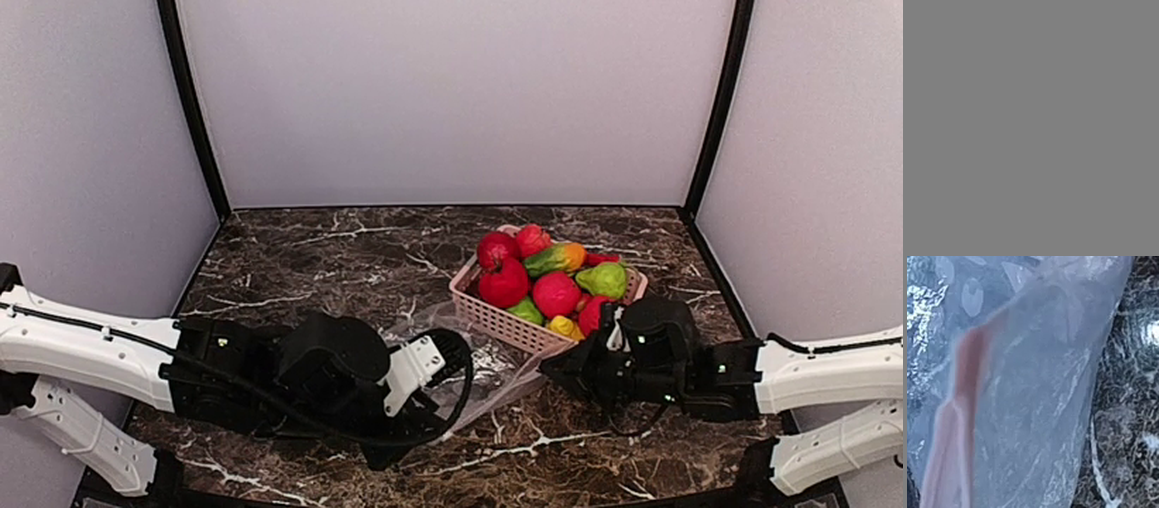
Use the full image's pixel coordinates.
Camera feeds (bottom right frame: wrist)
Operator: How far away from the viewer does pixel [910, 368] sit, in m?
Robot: 0.362 m
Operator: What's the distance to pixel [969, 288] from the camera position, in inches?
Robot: 11.5 in
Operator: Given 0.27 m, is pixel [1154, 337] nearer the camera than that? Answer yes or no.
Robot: yes
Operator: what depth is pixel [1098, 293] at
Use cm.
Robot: 21.2 cm
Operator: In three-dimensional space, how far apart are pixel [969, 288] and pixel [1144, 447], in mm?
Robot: 165 mm
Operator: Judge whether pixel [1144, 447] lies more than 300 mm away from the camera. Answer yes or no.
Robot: no
